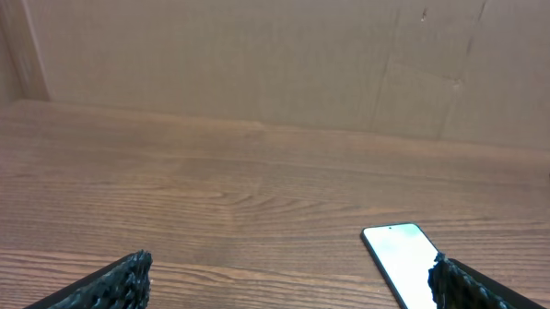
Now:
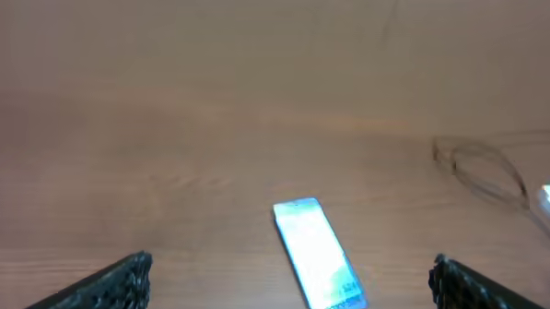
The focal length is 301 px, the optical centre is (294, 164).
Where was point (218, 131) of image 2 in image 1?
[294, 157]
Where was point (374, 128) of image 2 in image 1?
[468, 156]
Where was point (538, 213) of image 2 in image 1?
out of view
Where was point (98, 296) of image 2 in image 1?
on the gripper
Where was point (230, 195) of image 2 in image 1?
[311, 215]
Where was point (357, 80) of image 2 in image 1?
[442, 105]
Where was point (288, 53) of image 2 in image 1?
[364, 80]
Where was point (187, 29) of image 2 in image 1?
[265, 63]
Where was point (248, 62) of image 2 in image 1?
[323, 92]
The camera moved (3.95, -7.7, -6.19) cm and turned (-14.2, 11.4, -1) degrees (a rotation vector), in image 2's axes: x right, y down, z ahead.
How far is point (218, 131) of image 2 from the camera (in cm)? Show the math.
Match in image 1: (294, 157)
Lens distortion: small
Corrected for the turn = (294, 157) rotated by (14.2, -11.4, 1) degrees = (233, 79)
Disparity in y = 79 - 131 = -52 px
Pixels from centre = 79 - 164 = -85 px
Depth = (focal length * move down - pixels from centre * move ahead) / disparity = (301 * (-7.7) - (-85) * (-6.19)) / (-52) = (-2317.7 - 526.15) / (-52) = -2843.85 / (-52) = 54.7 cm
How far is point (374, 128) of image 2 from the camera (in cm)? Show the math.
Match in image 1: (468, 156)
Lens distortion: small
Corrected for the turn = (468, 156) rotated by (14.2, -11.4, 1) degrees = (400, 86)
Disparity in y = 86 - 128 = -42 px
Pixels from centre = 86 - 164 = -78 px
Depth = (focal length * move down - pixels from centre * move ahead) / disparity = (301 * (-7.7) - (-78) * (-6.19)) / (-42) = (-2317.7 - 482.82) / (-42) = -2800.52 / (-42) = 66.7 cm
